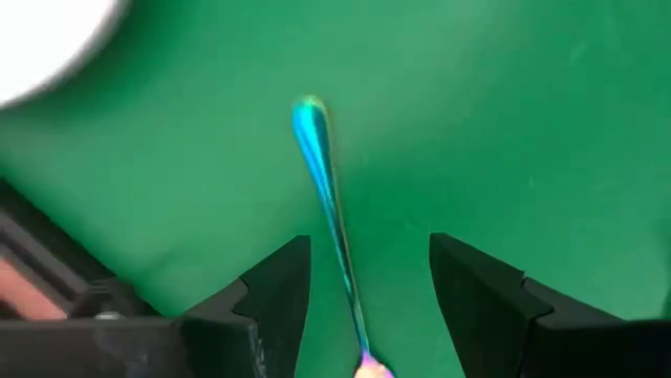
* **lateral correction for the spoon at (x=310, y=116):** left: 2.5 centimeters
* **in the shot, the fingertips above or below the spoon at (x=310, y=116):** below
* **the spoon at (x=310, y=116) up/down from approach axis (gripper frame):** up: 3.2 centimeters
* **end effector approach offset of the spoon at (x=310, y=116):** 8.3 centimeters
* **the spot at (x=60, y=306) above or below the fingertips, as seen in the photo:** below
